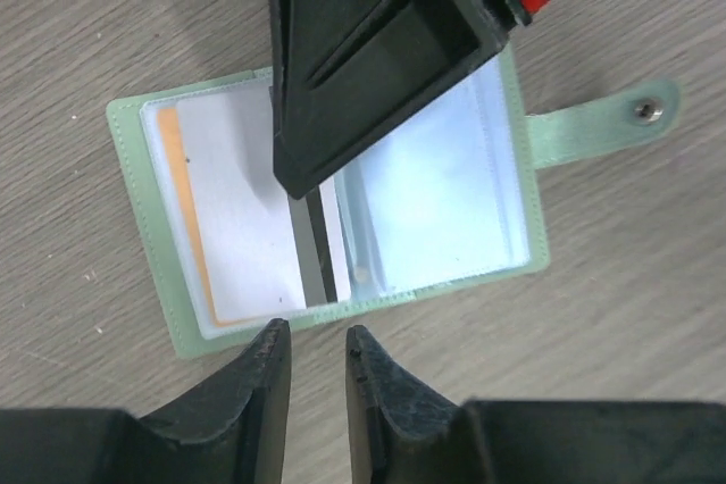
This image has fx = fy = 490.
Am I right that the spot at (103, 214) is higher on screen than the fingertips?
Yes.

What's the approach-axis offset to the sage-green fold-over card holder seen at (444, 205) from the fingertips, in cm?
6.8 centimeters.

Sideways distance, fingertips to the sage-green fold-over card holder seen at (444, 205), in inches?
2.0 inches right.

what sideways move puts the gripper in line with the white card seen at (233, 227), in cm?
3.4 centimeters left.

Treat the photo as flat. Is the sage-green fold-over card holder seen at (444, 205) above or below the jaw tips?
Above.

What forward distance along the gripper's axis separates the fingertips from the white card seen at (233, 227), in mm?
59 millimeters.

